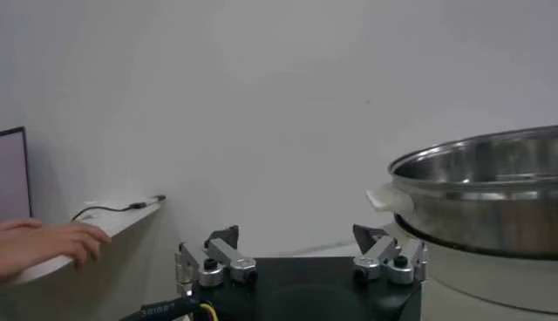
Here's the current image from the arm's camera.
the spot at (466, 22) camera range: 0.617 m
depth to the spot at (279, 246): 0.737 m
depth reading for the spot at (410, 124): 0.660 m
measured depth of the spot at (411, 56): 0.637 m
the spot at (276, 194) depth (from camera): 0.718 m
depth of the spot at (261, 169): 0.713 m
